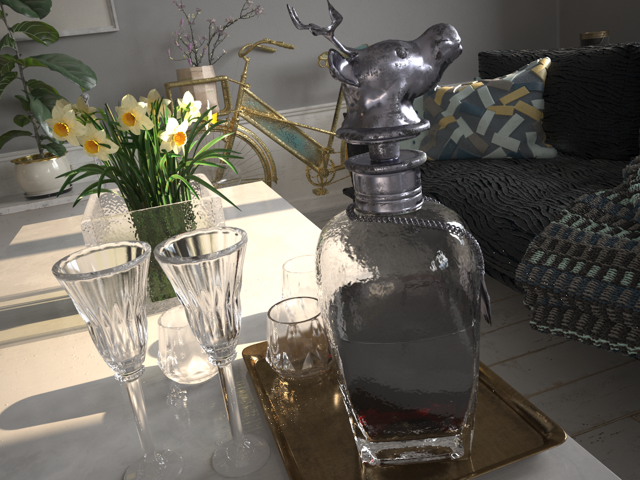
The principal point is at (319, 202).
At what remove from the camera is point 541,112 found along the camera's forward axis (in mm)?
2031

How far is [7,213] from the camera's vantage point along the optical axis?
2.44m

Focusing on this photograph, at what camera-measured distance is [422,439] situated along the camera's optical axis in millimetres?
490

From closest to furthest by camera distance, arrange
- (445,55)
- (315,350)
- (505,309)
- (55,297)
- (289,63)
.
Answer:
(445,55)
(315,350)
(55,297)
(505,309)
(289,63)

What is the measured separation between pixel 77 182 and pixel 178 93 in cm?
68

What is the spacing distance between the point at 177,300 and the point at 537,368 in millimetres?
1037

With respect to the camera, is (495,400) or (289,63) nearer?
(495,400)

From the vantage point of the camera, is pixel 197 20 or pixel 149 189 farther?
pixel 197 20

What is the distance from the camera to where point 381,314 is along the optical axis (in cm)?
44

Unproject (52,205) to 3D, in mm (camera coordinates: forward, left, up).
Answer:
(2488, 1205, -14)

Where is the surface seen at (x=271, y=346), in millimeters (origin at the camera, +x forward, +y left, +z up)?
(645, 56, -168)

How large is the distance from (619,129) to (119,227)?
5.50ft

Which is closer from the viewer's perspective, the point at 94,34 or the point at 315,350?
the point at 315,350

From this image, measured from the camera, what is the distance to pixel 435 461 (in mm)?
503

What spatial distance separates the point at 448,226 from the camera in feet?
1.50

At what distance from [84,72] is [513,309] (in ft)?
6.64

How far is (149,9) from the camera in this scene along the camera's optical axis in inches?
107

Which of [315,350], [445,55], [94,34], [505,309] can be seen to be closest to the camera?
[445,55]

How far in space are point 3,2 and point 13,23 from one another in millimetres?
366

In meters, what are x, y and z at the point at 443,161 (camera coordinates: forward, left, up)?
(2.15, -0.48, 0.16)

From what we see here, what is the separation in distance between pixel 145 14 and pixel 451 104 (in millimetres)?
1579

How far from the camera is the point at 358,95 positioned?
17.7 inches

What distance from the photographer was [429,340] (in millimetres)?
447
